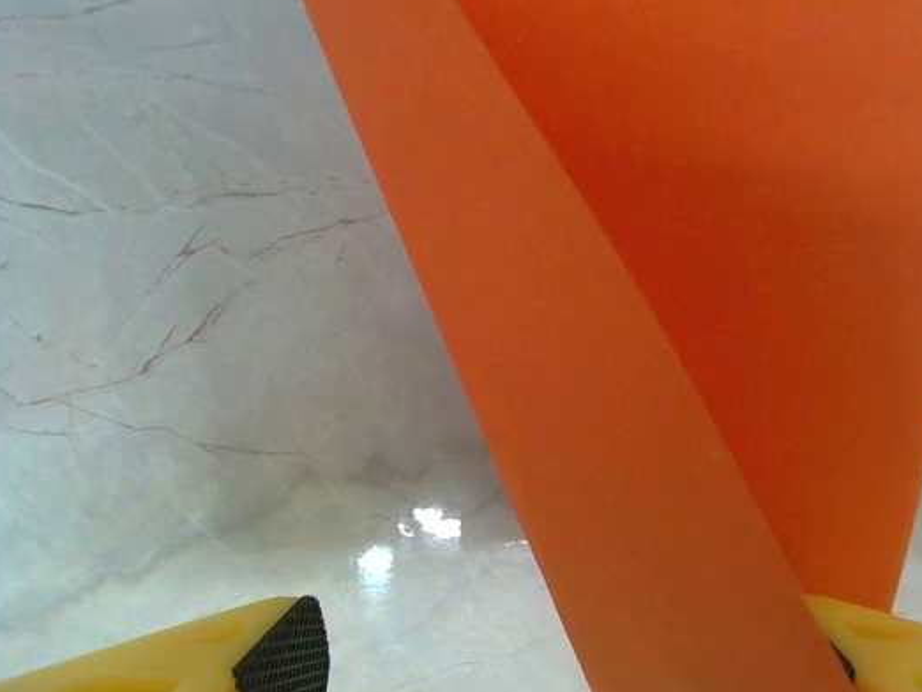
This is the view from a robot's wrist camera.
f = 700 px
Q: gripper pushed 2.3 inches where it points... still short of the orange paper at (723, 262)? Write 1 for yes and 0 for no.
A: 0
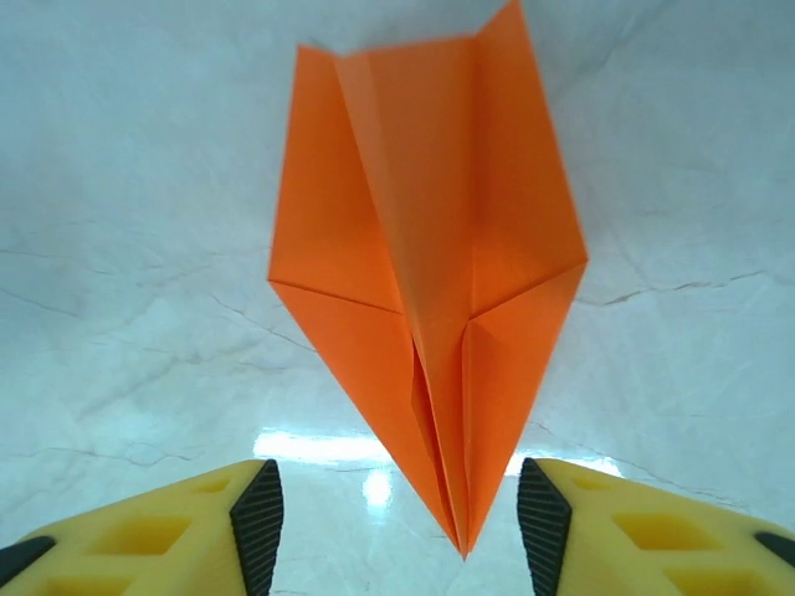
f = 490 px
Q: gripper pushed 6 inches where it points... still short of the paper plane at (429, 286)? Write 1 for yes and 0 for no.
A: 0
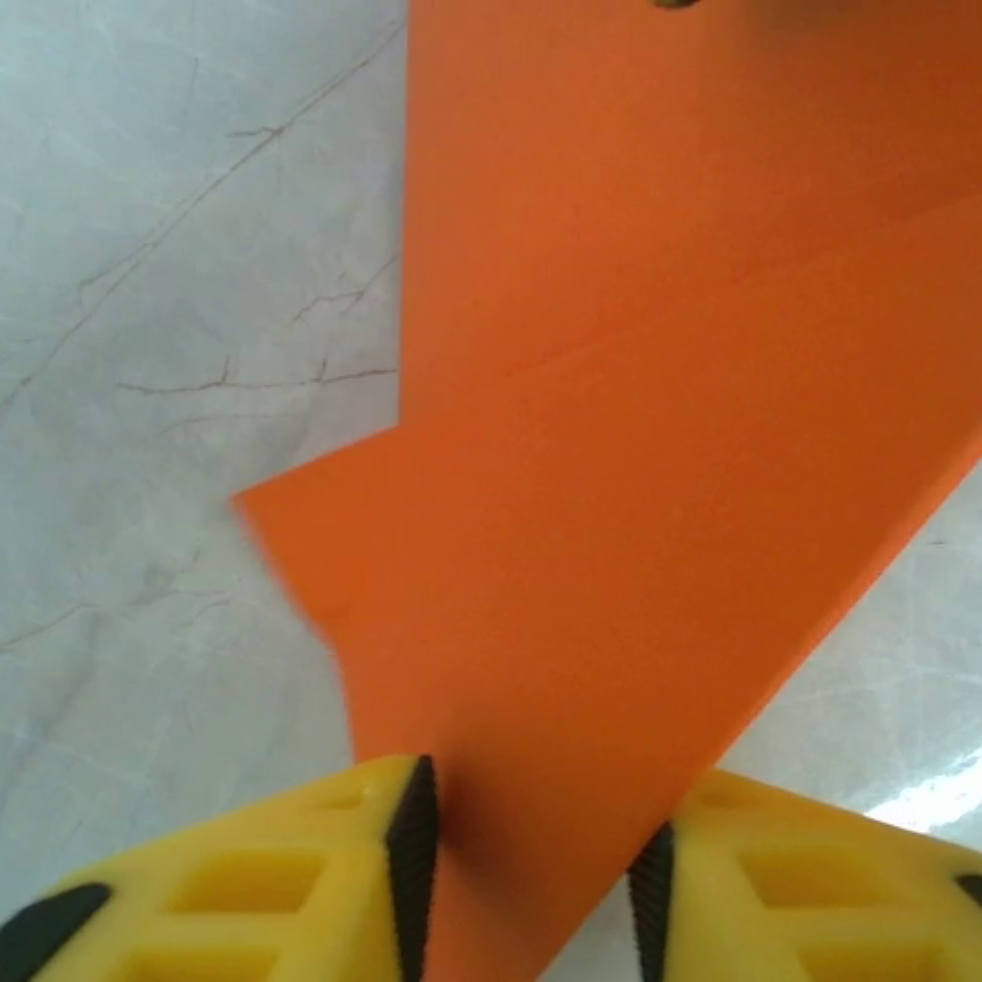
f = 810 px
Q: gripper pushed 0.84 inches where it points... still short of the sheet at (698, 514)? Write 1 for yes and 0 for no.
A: 0
